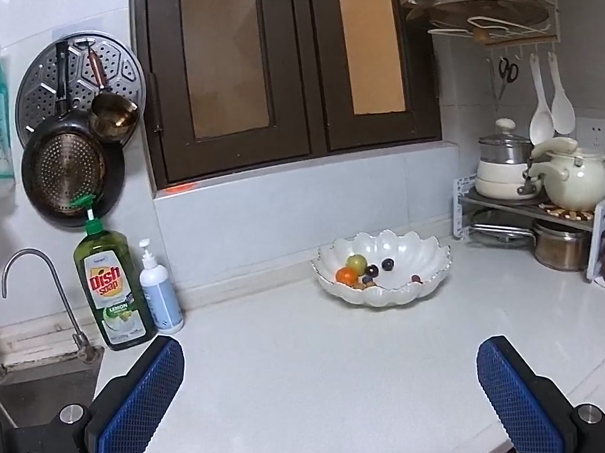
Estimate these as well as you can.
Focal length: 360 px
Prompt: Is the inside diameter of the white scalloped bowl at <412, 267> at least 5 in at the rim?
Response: yep

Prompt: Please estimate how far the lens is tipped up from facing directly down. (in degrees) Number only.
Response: 73

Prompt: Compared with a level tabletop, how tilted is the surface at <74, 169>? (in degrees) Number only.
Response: 90

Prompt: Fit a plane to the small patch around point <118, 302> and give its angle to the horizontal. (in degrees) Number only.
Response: 89

